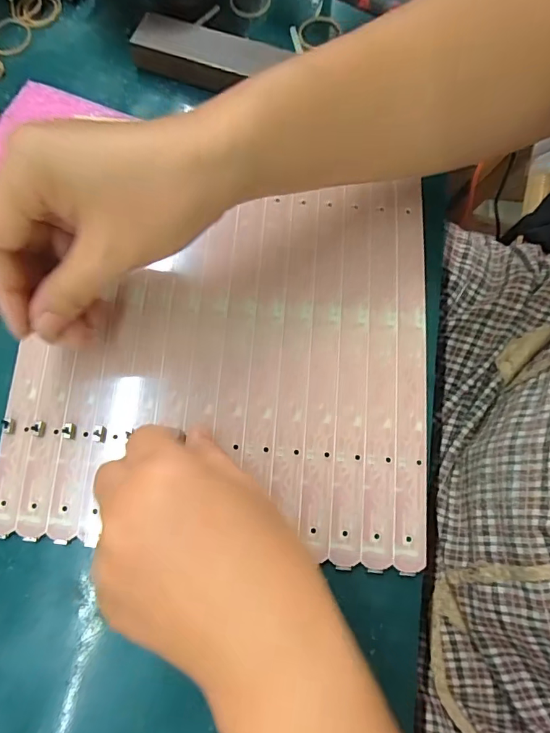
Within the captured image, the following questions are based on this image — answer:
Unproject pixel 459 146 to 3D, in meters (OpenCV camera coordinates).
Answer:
(0.100, -0.117, 0.275)

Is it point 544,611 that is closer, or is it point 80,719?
point 80,719

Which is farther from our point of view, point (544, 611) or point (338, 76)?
point (544, 611)

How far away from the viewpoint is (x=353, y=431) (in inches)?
10.01

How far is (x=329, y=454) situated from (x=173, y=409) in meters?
0.093

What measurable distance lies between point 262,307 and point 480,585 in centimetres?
23.6

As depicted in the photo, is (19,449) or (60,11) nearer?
(19,449)

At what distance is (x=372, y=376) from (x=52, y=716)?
250 millimetres

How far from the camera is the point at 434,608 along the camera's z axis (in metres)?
0.316

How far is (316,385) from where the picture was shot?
0.865 ft

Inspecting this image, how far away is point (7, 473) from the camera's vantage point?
0.773ft

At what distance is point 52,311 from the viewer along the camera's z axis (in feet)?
0.716

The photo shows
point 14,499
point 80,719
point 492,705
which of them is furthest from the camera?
point 492,705

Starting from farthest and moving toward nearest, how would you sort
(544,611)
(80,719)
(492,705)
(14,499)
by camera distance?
1. (492,705)
2. (544,611)
3. (14,499)
4. (80,719)

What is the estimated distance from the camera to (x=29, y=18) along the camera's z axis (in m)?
0.390

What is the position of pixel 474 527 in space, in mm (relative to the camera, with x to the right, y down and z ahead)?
(140, 116, 308)

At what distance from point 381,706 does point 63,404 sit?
216mm

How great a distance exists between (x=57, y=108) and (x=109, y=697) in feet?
1.260

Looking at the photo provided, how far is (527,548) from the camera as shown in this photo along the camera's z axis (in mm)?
270

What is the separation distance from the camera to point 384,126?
9.80 inches

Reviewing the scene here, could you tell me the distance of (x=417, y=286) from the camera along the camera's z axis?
0.292m

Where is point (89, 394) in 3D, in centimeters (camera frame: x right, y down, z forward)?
(-10.8, 1.8, 25.3)

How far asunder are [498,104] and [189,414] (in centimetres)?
22.8
